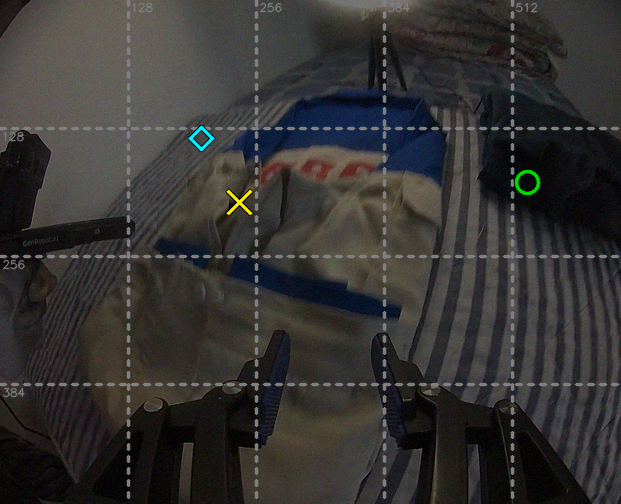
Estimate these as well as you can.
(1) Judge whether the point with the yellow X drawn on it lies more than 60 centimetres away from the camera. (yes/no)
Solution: no
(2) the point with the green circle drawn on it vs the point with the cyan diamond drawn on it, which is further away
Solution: the point with the cyan diamond drawn on it
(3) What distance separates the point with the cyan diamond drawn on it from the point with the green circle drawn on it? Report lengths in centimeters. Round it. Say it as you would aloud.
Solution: fifty-five centimetres
